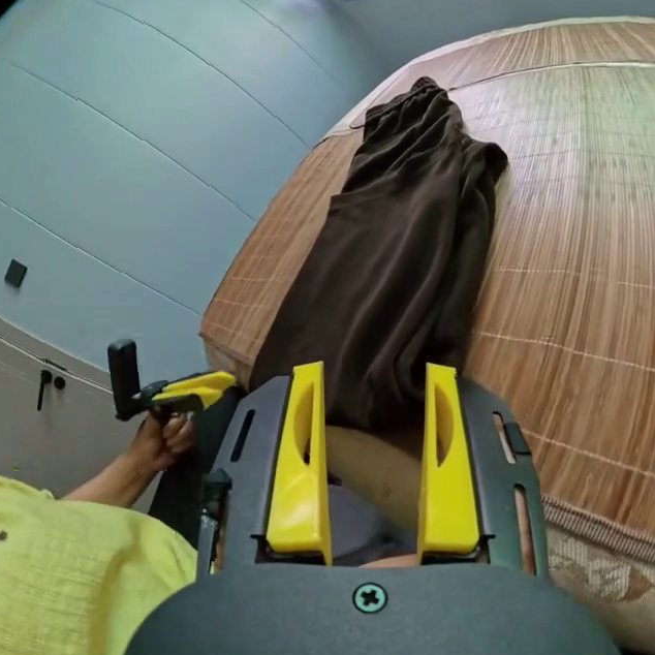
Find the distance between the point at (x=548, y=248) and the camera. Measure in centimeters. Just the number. 20.5
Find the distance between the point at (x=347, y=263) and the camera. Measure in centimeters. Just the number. 37.9
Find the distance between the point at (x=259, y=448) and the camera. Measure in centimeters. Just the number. 7.9
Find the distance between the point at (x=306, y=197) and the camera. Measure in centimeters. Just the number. 72.7
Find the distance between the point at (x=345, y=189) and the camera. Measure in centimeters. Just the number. 49.6
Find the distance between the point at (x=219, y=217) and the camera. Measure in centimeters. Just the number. 136.3
